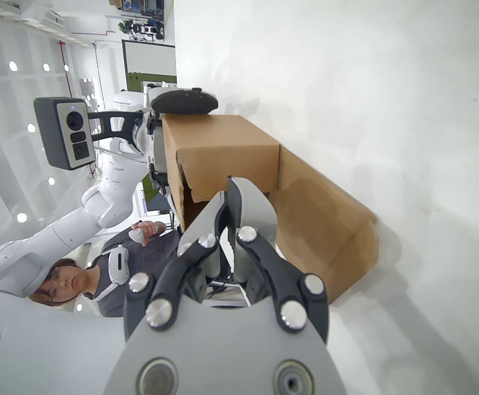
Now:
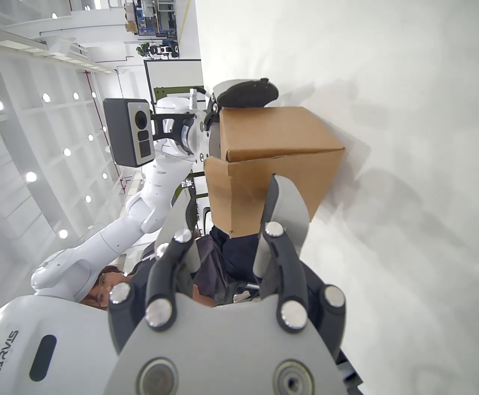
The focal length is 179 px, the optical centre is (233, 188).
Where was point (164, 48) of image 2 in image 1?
[148, 27]
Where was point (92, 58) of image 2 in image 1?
[68, 29]
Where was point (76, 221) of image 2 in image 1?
[37, 204]
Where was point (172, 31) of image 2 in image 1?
[159, 12]
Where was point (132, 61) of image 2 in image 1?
[112, 36]
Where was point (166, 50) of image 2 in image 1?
[150, 31]
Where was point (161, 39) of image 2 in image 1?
[147, 18]
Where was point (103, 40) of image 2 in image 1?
[83, 11]
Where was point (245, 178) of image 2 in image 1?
moved
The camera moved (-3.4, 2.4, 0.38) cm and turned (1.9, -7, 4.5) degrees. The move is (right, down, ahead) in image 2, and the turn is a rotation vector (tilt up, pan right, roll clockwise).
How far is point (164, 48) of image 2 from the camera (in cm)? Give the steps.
In image 1: (148, 27)
Lens distortion: too large to triangulate
Depth by eye ≈ 443.0 cm
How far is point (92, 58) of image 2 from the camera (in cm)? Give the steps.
In image 1: (68, 29)
Lens distortion: too large to triangulate
Depth by eye ≈ 527.9 cm
